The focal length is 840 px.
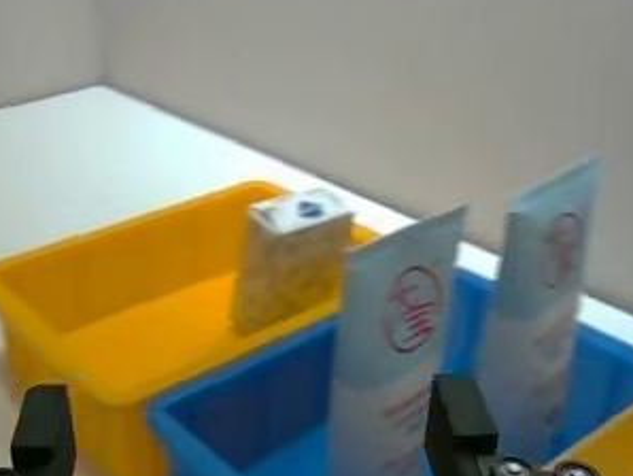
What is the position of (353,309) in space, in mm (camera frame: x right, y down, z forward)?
(14, 28, 333)

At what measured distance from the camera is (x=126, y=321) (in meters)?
0.56

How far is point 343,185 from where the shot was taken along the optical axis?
2.588ft

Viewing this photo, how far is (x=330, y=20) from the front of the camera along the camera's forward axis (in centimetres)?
72.8

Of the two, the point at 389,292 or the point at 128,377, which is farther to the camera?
the point at 128,377

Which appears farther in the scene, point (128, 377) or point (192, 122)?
point (192, 122)

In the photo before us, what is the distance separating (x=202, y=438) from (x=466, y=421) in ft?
0.89

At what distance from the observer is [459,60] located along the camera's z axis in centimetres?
65.1

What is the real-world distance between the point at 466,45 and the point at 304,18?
0.17 m

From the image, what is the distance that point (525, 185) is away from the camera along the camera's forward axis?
0.65m

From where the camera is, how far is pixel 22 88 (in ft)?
3.27

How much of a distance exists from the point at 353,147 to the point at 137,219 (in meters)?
0.27

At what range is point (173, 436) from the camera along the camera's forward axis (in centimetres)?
37.9

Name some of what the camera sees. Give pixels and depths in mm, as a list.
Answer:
- blue bin [268,464]: 446 mm

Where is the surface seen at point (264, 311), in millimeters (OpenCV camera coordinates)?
(-34, 46, 526)

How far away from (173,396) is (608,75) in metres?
0.36

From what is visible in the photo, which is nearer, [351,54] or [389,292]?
[389,292]

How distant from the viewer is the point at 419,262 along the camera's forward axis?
34.5 cm
